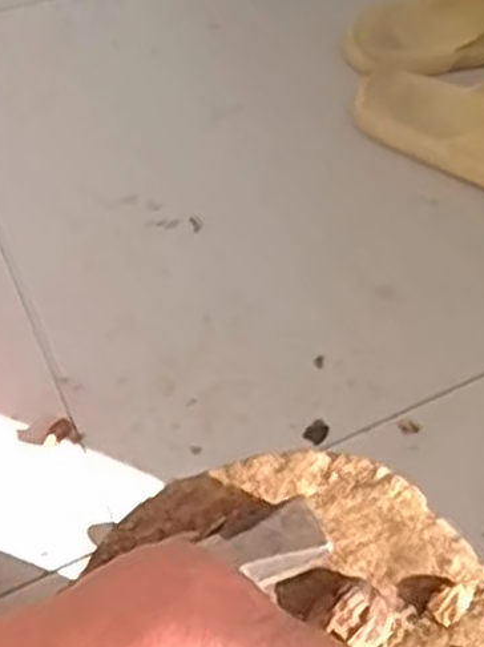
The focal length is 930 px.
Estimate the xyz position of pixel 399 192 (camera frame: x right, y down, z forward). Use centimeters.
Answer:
(15.7, -13.1, 91.9)

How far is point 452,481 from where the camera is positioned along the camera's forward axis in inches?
31.71

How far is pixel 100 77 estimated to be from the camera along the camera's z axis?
0.976 metres

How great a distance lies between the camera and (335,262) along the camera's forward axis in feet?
2.907

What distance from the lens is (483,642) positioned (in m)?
0.309

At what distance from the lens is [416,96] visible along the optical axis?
38.12 inches

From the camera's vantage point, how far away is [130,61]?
3.246 feet

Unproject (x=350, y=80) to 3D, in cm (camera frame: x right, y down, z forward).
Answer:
(11.8, -26.4, 98.7)

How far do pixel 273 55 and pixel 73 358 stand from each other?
0.415m

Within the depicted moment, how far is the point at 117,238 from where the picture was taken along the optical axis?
0.881 m

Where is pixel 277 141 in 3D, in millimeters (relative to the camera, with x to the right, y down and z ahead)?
(37, -188, 948)

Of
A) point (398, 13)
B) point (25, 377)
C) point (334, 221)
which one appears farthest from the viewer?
point (398, 13)

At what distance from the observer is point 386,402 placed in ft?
2.731

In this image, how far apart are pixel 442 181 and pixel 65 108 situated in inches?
15.68

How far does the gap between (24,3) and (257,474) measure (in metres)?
0.847

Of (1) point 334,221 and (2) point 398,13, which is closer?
(1) point 334,221

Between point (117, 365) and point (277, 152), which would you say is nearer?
point (117, 365)

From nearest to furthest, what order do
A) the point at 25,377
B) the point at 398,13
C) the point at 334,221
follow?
1. the point at 25,377
2. the point at 334,221
3. the point at 398,13

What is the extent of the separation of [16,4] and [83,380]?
1.543 feet

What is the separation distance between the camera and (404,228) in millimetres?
902

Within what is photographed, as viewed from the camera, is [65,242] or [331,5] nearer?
[65,242]

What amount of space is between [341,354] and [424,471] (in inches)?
4.85

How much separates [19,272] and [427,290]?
382 millimetres
